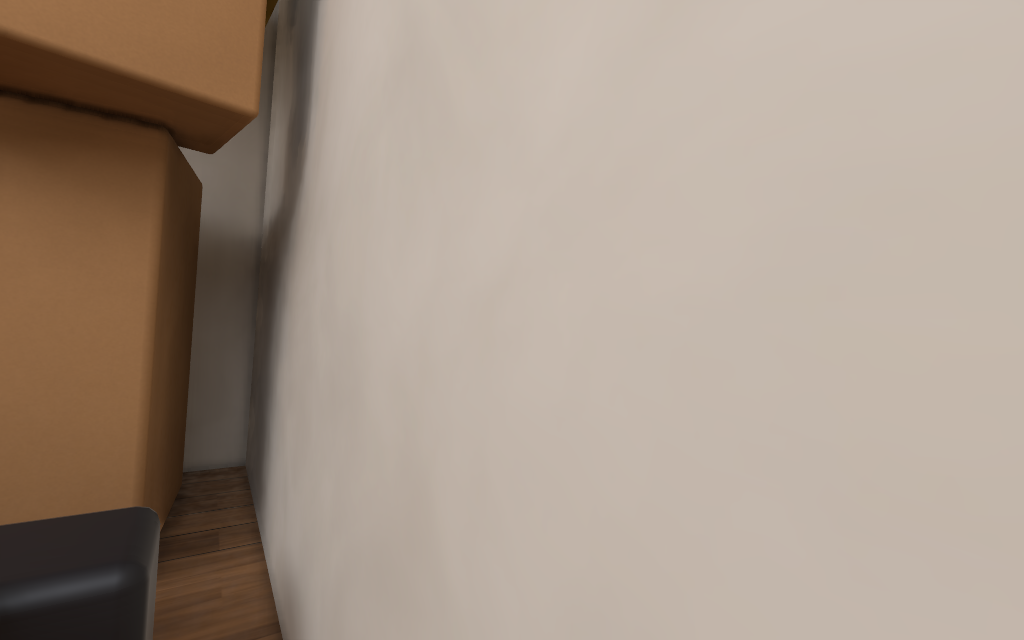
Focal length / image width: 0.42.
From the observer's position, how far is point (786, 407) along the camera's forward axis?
0.156 metres

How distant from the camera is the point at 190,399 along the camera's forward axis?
5.430ft

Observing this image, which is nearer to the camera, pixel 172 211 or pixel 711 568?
pixel 711 568

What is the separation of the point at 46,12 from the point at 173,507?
1.318 meters

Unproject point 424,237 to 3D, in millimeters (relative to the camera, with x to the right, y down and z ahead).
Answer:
(-84, -79, 427)

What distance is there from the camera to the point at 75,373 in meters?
0.937

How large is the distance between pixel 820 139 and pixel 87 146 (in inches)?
50.75

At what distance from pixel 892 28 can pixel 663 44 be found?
0.306ft

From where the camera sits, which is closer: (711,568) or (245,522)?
(711,568)

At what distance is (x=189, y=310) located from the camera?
1419 mm

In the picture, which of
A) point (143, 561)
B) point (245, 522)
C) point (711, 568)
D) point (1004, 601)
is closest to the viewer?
point (1004, 601)

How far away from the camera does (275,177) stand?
1.490 meters

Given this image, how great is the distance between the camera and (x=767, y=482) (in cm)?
15.9

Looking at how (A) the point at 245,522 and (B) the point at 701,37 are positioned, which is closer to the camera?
(B) the point at 701,37

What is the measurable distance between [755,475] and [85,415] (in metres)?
1.278

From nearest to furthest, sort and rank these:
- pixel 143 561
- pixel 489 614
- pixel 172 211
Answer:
pixel 489 614 → pixel 143 561 → pixel 172 211

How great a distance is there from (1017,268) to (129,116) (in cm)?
134.3

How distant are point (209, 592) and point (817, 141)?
136.6cm

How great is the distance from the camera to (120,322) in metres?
0.967

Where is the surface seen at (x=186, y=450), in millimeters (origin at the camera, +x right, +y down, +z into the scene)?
(-1212, 486, 1658)

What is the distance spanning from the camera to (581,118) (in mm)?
252

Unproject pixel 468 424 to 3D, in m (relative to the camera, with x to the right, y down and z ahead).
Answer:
(-0.033, 0.079, 0.337)

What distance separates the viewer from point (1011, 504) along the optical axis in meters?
0.112
